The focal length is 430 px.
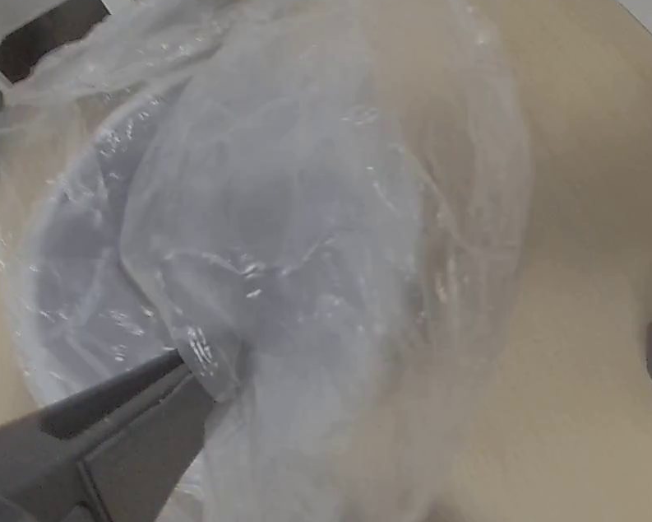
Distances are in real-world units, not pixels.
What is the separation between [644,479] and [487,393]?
0.157 m

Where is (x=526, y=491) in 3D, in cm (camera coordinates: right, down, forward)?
(15.3, 20.4, 33.1)

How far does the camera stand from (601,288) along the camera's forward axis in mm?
354

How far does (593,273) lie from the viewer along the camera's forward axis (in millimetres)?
360

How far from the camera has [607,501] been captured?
0.998 ft

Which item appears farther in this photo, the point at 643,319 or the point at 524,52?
the point at 524,52

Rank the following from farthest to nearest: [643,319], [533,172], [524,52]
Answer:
[524,52], [533,172], [643,319]

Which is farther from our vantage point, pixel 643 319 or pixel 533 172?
pixel 533 172

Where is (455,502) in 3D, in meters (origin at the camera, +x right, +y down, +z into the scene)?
(0.096, 0.210, 0.348)

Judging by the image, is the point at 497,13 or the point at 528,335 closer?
the point at 528,335

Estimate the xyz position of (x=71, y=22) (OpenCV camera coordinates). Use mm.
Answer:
(-538, -421, 735)

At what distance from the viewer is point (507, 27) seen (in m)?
0.480

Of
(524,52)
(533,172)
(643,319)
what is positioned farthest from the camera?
(524,52)

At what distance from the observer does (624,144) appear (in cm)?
38.1

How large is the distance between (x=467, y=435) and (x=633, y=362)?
160 mm

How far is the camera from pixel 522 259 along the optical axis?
15.27 inches

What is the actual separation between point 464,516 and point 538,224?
277 mm

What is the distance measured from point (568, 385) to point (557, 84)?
34.4 centimetres

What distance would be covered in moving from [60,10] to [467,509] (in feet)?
3.256

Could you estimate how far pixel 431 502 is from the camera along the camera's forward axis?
1.164ft

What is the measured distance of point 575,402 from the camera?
33.7cm

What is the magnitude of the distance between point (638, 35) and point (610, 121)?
0.167 meters

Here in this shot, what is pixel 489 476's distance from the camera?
34.5 centimetres
